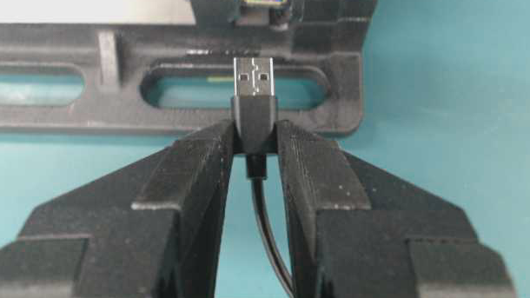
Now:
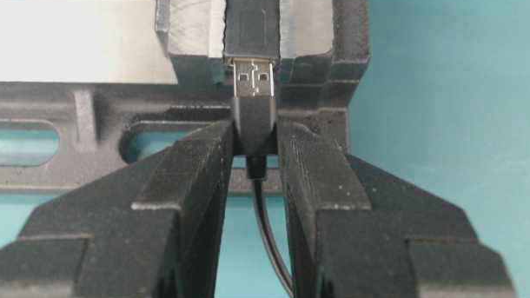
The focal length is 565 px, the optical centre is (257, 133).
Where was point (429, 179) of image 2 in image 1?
[443, 121]
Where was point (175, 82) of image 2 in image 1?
[193, 22]
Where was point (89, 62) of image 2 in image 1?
[112, 4]
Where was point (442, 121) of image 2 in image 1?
[456, 66]
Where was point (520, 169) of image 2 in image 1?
out of view
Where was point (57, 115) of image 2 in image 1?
[83, 59]
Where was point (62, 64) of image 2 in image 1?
[86, 7]
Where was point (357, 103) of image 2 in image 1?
[372, 50]
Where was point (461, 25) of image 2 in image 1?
out of view
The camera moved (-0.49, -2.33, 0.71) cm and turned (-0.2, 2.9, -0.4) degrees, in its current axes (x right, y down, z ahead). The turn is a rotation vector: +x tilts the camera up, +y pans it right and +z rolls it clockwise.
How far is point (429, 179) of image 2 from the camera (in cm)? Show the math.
Same point in image 1: (443, 121)
Lens distortion: small
With the camera's turn undone = (443, 121) rotated by (0.2, -2.9, 0.4) degrees = (412, 120)
Parallax in y = 120 - 179 = -59 px
Pixels from centre = 120 - 133 = -13 px
Depth = (focal length * move down - pixels from centre * move ahead) / parallax = (565 * (-2.33) - (-13) * 0.71) / (-59) = (-1316.45 - (-9.23)) / (-59) = -1307.22 / (-59) = 22.2 cm
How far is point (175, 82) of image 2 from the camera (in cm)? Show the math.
Same point in image 1: (193, 22)
Lens distortion: small
With the camera's turn undone = (193, 22) rotated by (0.2, -2.9, 0.4) degrees = (165, 19)
Parallax in y = 19 - 82 = -63 px
Pixels from centre = 19 - 133 = -114 px
Depth = (focal length * move down - pixels from centre * move ahead) / parallax = (565 * (-2.33) - (-114) * 0.71) / (-63) = (-1316.45 - (-80.94)) / (-63) = -1235.51 / (-63) = 19.6 cm
